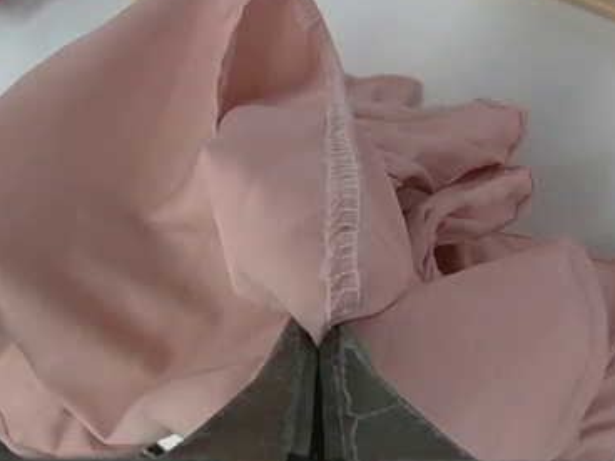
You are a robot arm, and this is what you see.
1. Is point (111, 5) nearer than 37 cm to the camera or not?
no
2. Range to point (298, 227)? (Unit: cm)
14.1 cm
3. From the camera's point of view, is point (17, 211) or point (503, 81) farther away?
point (503, 81)
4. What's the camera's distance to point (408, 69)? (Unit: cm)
54.3 cm
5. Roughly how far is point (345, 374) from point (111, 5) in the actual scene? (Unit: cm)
59.8 cm
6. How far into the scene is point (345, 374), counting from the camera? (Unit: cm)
10.7 cm
